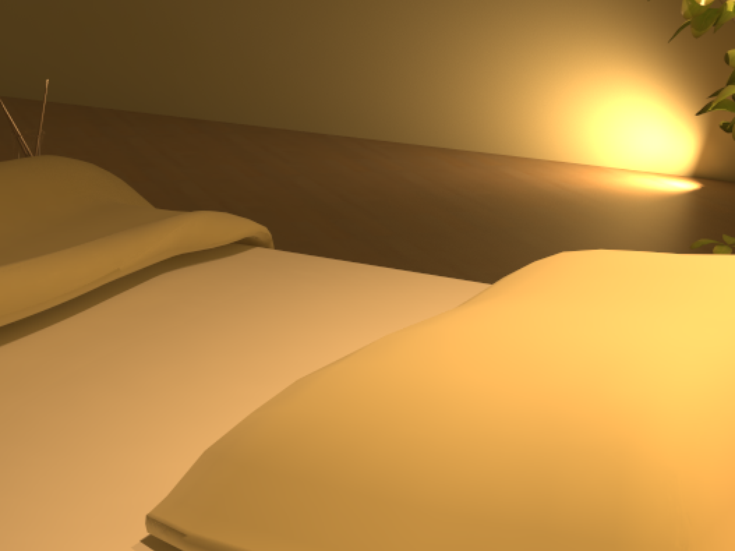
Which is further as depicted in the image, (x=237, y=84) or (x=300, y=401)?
(x=237, y=84)

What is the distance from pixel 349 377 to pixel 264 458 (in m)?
0.10

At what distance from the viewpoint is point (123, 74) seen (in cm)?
522

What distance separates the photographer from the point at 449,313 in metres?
1.18

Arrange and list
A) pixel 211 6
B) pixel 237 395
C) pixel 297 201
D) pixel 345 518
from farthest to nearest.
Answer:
1. pixel 211 6
2. pixel 297 201
3. pixel 237 395
4. pixel 345 518

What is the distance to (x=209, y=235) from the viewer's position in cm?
178

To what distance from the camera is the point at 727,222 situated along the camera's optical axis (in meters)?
3.79

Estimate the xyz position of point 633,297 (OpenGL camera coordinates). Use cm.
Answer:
(25, -2, -115)

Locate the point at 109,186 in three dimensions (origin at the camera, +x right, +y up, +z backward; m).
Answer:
(-0.43, 0.15, -2.04)

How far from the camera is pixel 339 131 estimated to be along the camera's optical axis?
4.90 meters

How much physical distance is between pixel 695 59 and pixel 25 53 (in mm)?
2862

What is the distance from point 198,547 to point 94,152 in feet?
11.7

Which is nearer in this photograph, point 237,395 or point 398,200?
point 237,395

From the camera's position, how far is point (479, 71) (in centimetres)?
461

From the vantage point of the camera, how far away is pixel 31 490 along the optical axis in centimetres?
110

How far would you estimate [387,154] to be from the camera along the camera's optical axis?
15.0 feet

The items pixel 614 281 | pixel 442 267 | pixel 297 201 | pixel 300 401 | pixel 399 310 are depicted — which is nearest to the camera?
pixel 300 401

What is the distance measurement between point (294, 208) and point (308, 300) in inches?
82.2

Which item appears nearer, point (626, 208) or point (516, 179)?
point (626, 208)

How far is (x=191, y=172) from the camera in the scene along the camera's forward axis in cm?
415

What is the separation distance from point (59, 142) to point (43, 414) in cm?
343

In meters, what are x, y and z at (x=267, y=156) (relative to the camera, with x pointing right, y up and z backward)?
(-0.36, 0.43, -4.44)

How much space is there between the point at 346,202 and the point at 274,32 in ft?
4.40
